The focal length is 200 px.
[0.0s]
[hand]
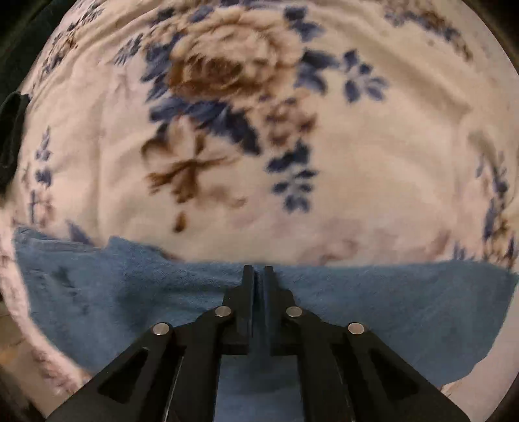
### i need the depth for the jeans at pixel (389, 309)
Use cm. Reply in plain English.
The distance between the lens and the jeans at pixel (389, 309) is 9.6 cm.

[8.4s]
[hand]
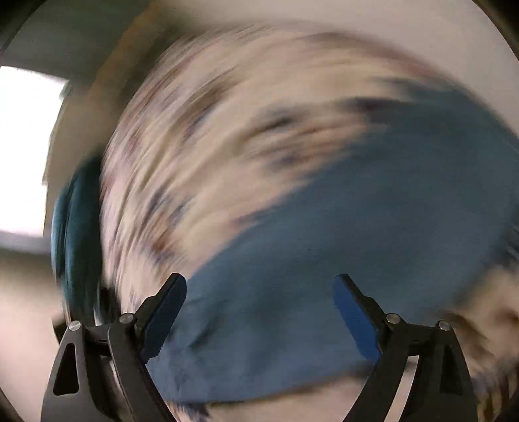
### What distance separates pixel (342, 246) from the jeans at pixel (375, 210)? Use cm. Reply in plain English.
The real-world distance between pixel (342, 246) and the jeans at pixel (375, 210) is approximately 4.0 cm.

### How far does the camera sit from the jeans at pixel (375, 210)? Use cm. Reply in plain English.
The range from the camera to the jeans at pixel (375, 210) is 14.1 cm.

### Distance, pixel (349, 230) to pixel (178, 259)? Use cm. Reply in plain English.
A string stretched from pixel (349, 230) to pixel (178, 259) would measure 24.9 cm.

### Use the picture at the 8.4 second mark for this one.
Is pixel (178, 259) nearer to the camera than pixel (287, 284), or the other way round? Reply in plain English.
Looking at pixel (287, 284) and pixel (178, 259), what sits nearer the lens is pixel (287, 284).

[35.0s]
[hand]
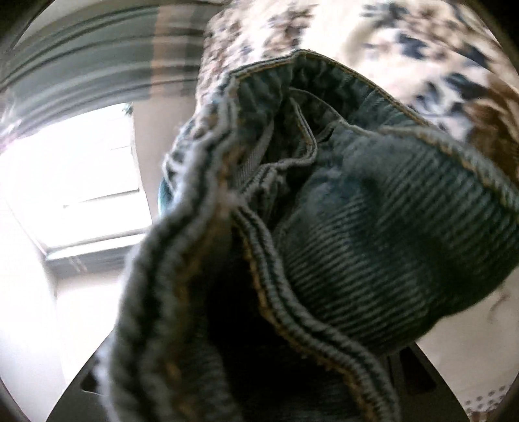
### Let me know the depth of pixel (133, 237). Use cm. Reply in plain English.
The estimated depth of pixel (133, 237) from the camera is 226.7 cm.

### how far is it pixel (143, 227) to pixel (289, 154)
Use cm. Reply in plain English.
Pixel (289, 154) lies at a distance from pixel (143, 227) of about 252.8 cm.

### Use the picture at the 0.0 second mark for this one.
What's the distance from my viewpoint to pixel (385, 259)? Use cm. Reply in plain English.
The camera depth at pixel (385, 259) is 10.5 cm.

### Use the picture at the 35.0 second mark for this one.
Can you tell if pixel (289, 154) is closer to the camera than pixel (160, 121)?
yep

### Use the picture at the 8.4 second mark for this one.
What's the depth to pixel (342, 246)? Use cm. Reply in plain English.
From the look of it, pixel (342, 246) is 15.2 cm from the camera.

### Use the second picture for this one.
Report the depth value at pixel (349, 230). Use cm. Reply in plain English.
In camera coordinates, pixel (349, 230) has a depth of 15.2 cm.

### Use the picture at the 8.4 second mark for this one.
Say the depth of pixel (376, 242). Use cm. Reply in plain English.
From the lens, pixel (376, 242) is about 13.4 cm away.

